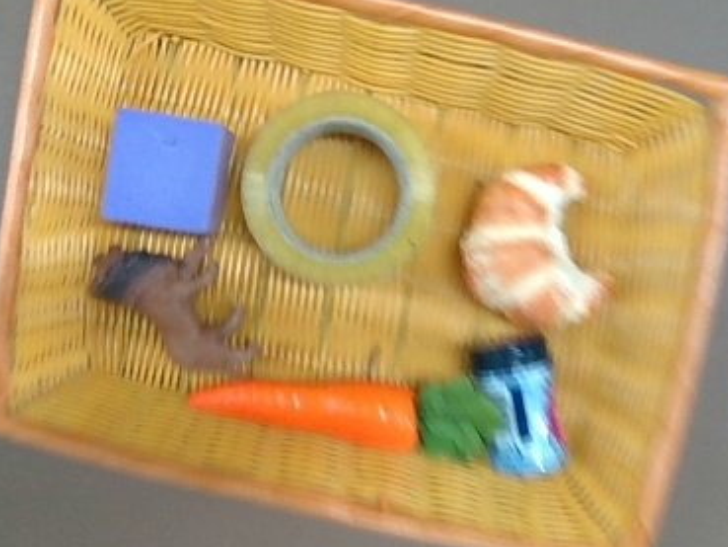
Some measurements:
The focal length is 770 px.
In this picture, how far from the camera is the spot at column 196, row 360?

46.7 centimeters.

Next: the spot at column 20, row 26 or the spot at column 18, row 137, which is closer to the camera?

The spot at column 18, row 137.

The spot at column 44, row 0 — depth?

41.0 centimeters.

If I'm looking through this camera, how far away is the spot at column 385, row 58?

44.9 centimeters.

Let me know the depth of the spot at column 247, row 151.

47.6 centimeters.

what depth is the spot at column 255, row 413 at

46.5 centimeters.

